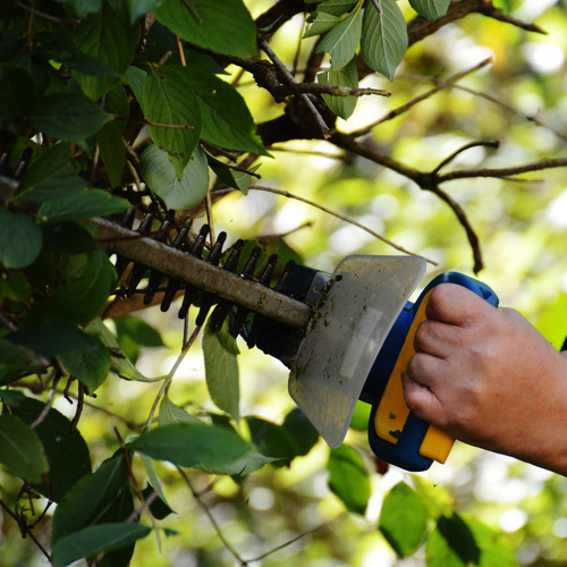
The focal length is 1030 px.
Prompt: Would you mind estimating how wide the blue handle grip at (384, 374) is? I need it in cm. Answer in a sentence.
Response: For the blue handle grip at (384, 374), the width is 5.2 centimeters.

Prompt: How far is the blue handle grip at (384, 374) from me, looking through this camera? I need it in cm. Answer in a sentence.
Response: Along the camera's viewing axis, the blue handle grip at (384, 374) is 69.1 centimeters out.

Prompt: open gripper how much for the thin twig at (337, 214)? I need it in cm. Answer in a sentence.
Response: The span of the thin twig at (337, 214) from edge to edge is 0.3 centimeters.

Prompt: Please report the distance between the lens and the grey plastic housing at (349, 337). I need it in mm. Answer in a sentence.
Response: The camera is separated from the grey plastic housing at (349, 337) by 654 millimeters.

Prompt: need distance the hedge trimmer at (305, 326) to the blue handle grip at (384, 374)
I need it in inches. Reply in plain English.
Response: Straight-line distance, the hedge trimmer at (305, 326) to the blue handle grip at (384, 374): 2.5 inches.

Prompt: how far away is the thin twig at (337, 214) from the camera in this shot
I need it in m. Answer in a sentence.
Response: The estimated depth of the thin twig at (337, 214) from the camera is 0.811 meters.

